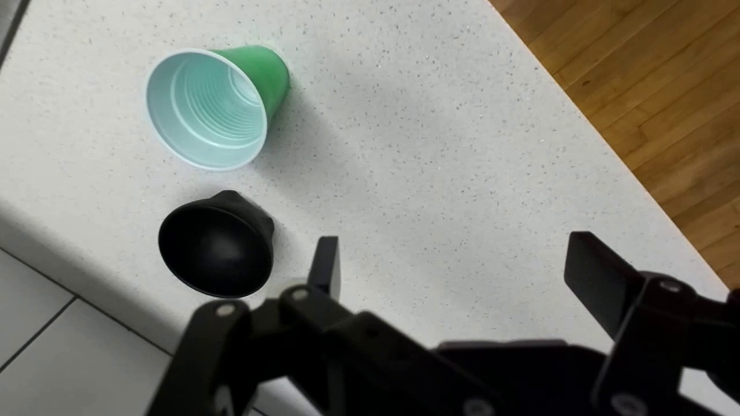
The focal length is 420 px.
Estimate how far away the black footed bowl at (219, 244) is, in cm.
44.6
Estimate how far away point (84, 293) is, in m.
0.569
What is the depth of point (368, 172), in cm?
44.5
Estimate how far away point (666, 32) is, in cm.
106.8
